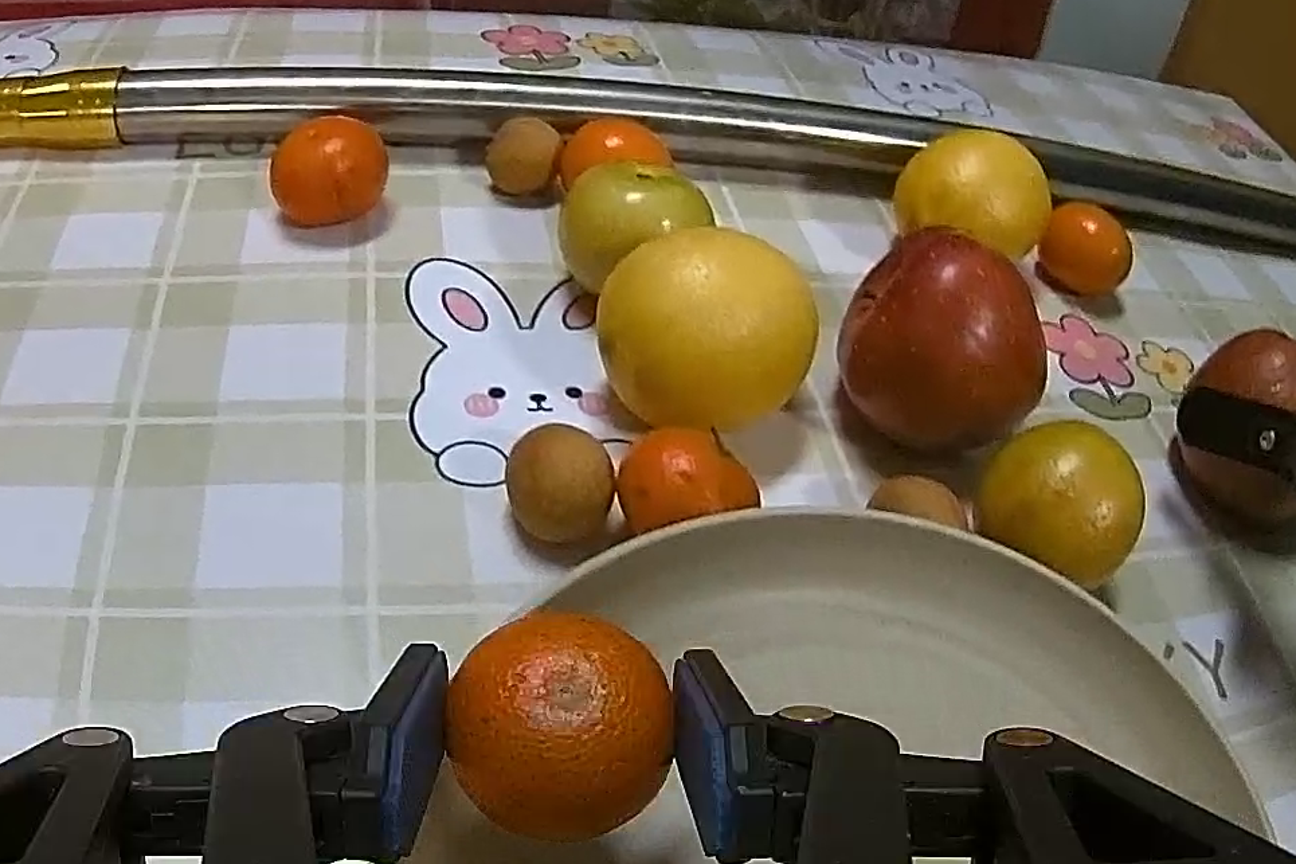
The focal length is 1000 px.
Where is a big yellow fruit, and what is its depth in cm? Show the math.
Location: (704, 315)
Endpoints: (596, 328), (818, 328)
Span in pixels = 818 - 596 = 222 px
Physical span ≈ 5.8 cm
Distance = focal length × physical span / span in pixels = 1000 × 5.8 / 222 = 26.1 cm
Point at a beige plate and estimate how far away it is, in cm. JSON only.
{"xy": [920, 629], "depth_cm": 22.4}
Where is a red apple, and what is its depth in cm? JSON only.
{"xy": [943, 339], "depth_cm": 24.9}
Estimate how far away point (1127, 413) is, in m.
0.31
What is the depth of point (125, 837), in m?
0.09
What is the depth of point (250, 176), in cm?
34.1
